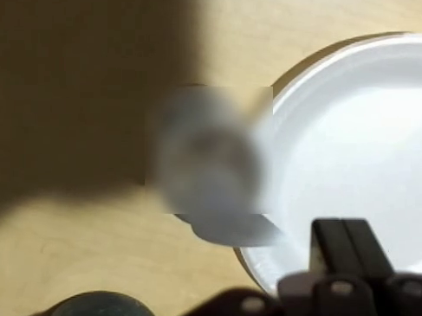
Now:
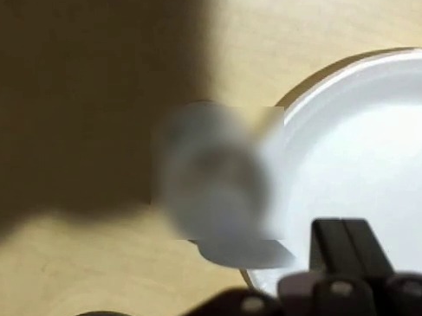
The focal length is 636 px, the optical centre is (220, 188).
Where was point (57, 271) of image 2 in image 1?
[56, 252]
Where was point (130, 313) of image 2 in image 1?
[127, 293]
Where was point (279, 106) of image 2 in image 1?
[272, 89]
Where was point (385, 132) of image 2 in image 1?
[376, 115]
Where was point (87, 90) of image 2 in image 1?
[84, 74]
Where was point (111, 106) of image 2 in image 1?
[107, 90]
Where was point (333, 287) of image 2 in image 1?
on the gripper
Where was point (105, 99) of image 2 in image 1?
[101, 84]
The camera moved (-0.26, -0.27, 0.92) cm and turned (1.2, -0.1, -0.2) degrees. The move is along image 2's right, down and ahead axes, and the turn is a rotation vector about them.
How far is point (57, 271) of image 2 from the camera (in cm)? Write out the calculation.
Same point in image 1: (56, 252)
Lens distortion: small
Without the rotation = (56, 252) rotated by (-1.2, 0.1, 0.2) degrees = (57, 265)
Shift in y = 265 − 271 = -6 px, too small to triangulate
Estimated depth ≈ 43.1 cm
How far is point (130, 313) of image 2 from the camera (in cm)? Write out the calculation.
Same point in image 1: (127, 293)
Lens distortion: small
Without the rotation = (127, 293) rotated by (-1.2, 0.1, 0.2) degrees = (127, 306)
Shift in y = 306 − 313 = -7 px, too small to triangulate
Estimated depth ≈ 45.0 cm
